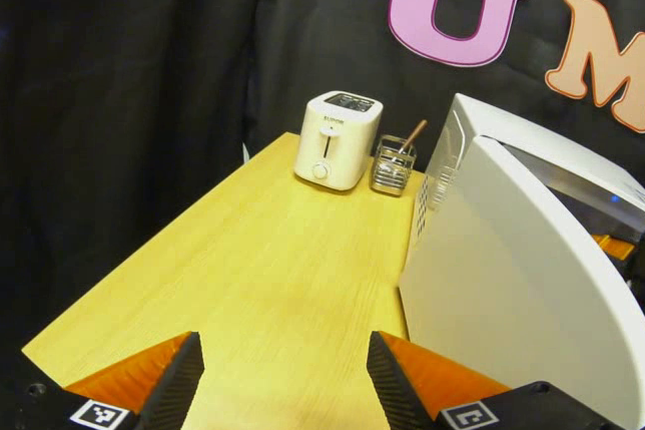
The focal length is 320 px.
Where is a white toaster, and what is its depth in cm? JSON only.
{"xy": [336, 138], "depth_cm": 52.5}
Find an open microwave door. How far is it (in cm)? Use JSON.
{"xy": [528, 304], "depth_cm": 15.4}
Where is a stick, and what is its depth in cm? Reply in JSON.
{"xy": [414, 134], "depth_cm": 62.0}
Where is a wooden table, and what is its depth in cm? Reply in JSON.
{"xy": [266, 284], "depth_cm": 37.5}
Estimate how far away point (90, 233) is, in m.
0.49
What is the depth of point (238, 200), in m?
0.51
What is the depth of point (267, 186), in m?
0.56
